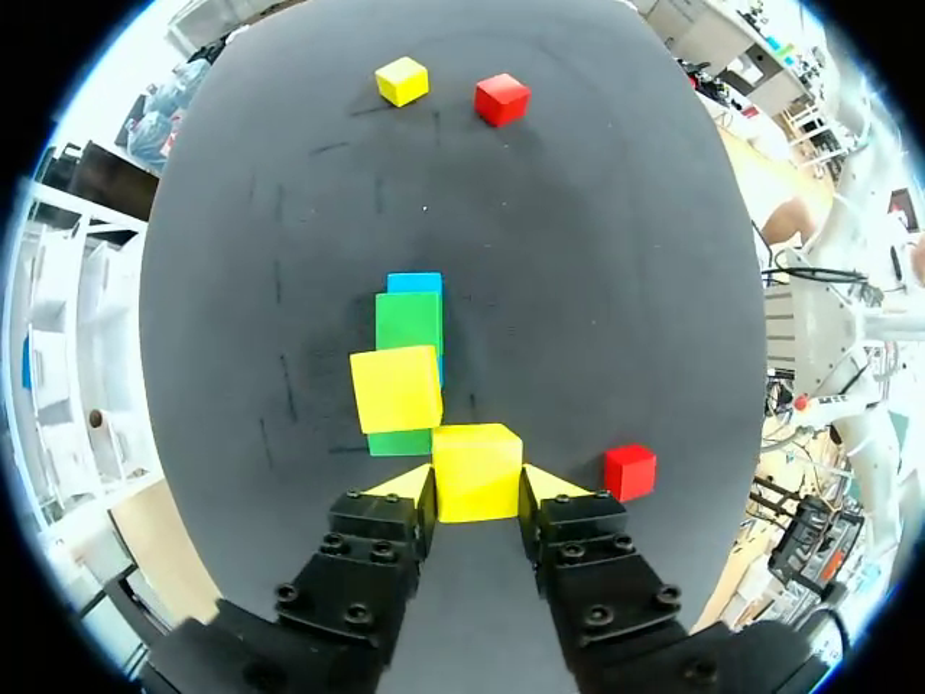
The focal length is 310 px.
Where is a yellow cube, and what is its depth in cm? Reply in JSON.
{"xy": [477, 470], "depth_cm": 10.3}
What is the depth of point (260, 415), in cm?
18.6
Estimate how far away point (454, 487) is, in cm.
10.3
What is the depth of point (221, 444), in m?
0.183
